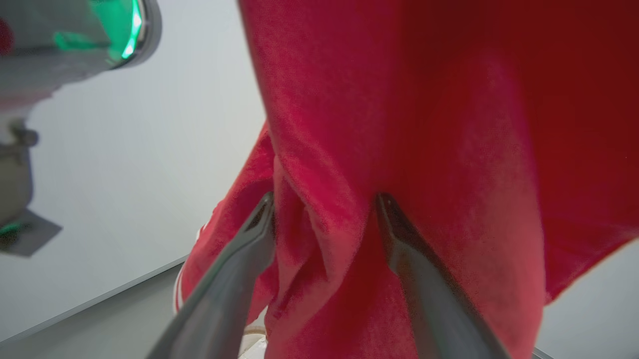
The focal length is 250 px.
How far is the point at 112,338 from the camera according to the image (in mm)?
502

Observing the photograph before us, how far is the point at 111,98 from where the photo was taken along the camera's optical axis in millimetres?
397

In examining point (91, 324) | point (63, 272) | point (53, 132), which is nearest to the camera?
point (53, 132)

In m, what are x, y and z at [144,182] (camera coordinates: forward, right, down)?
(0.489, -0.355, 0.007)

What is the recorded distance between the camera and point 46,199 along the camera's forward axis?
0.384m

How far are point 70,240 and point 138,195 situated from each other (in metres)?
0.133

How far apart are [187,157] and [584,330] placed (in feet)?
3.014

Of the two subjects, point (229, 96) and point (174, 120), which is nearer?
point (174, 120)

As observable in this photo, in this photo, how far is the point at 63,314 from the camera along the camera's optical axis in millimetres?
469

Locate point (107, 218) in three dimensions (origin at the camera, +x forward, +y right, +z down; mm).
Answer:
(463, -412, 77)

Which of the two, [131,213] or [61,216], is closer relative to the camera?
[61,216]

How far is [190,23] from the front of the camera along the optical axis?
433 mm

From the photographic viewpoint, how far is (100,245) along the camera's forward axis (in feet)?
1.548

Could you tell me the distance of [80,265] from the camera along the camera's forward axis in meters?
0.457

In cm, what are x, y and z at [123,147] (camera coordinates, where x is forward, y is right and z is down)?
(43.6, -35.7, -5.7)

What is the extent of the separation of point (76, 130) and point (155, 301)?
17.18 inches

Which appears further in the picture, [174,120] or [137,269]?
[137,269]

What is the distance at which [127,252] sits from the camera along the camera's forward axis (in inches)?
20.46

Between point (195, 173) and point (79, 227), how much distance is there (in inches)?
9.05

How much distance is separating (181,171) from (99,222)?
0.175 m

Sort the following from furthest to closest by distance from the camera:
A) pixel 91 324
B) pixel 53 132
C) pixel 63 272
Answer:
pixel 91 324 → pixel 63 272 → pixel 53 132

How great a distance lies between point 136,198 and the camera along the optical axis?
49.0 centimetres
